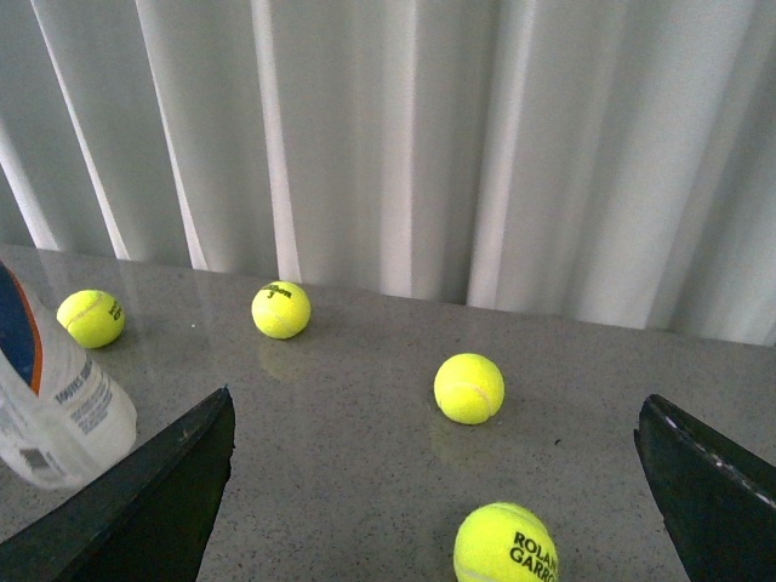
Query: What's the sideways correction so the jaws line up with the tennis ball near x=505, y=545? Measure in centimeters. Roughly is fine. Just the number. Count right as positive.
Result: 6
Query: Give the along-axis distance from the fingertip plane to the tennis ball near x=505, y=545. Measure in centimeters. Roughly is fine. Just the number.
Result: 11
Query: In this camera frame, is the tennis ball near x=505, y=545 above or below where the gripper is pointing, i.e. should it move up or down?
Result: down
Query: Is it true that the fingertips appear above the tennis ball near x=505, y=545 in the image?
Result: yes
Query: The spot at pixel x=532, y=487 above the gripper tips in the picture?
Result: no
